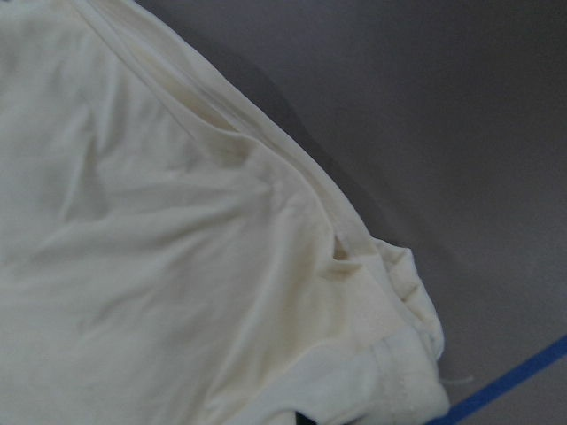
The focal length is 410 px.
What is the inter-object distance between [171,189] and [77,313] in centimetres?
11.1

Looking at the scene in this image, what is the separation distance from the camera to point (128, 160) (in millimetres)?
268

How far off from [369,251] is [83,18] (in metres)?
0.23

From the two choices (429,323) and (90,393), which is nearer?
(429,323)

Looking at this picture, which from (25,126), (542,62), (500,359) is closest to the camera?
(542,62)

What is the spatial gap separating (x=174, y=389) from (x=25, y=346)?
0.12 m

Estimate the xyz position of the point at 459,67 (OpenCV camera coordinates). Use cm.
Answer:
(10.1, -8.3, 23.7)

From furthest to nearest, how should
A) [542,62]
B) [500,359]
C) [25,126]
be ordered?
[25,126]
[500,359]
[542,62]

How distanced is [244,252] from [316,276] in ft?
0.16

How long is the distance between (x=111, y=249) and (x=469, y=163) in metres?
0.23

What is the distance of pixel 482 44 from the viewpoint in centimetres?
23.3

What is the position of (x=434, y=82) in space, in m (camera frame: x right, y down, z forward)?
(0.088, -0.075, 0.239)

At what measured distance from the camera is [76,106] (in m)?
0.27

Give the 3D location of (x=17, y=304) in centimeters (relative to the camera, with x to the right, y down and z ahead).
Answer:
(-19.0, 6.6, 29.1)

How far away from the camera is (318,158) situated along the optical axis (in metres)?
0.25

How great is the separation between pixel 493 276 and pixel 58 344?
0.963 ft

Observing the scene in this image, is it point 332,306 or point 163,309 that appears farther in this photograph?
point 163,309

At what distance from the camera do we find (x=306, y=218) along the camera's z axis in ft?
0.84

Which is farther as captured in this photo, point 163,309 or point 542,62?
point 163,309

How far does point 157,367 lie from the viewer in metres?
0.28

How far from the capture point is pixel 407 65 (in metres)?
0.24

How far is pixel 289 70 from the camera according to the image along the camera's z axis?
0.25 metres

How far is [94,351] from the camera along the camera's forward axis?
0.932ft
